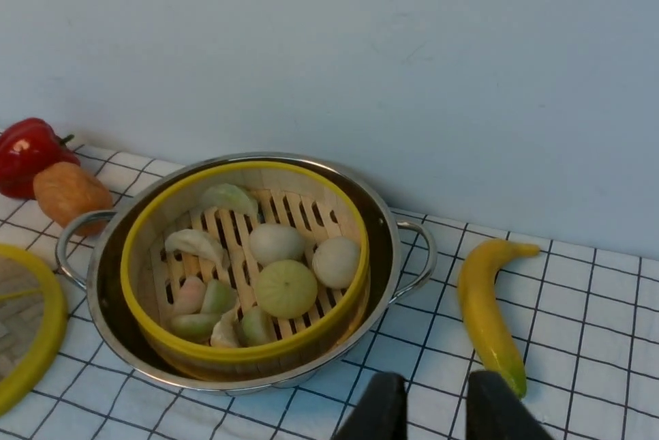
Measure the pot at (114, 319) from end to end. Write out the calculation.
Actual size: about 27.3 cm
Endpoints: (104, 340), (388, 206)
Size in the image = sqrt((388 - 104)^2 + (340 - 206)^2) = 314 px
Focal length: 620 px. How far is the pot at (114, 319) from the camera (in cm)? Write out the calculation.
Depth = focal length * actual size / size in the image = 620 * 27.3 / 314 = 53.9 cm
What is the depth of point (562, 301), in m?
0.633
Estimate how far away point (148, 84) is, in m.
0.676
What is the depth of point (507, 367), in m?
0.553
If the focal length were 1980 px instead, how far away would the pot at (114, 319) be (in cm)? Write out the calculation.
Depth = focal length * actual size / size in the image = 1980 * 27.3 / 314 = 172.1 cm
